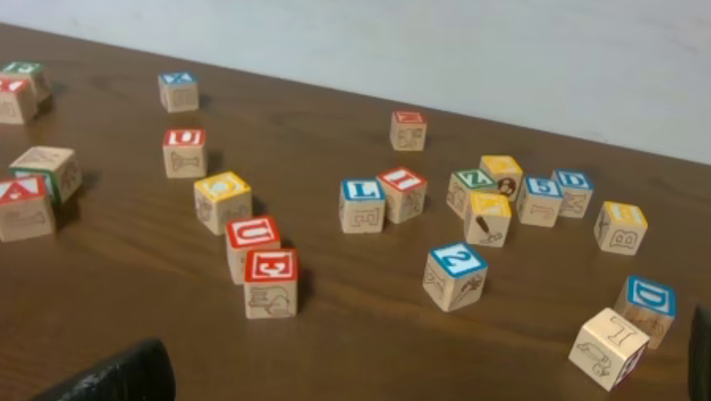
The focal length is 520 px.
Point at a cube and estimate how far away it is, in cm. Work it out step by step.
Position in the image: (222, 194)
Opposite edges: (223, 173), (223, 232)
Size in pixels = 232 − 173 = 59 px
Actual size ≈ 4.3 cm
Distance from the camera = focal length × actual size / size in pixels = 520 × 4.3 / 59 = 37.9 cm
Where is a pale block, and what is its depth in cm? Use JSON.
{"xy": [645, 303], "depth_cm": 32.9}
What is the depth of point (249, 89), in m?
0.590
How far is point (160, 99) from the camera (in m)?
0.537
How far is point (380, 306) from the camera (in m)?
0.336
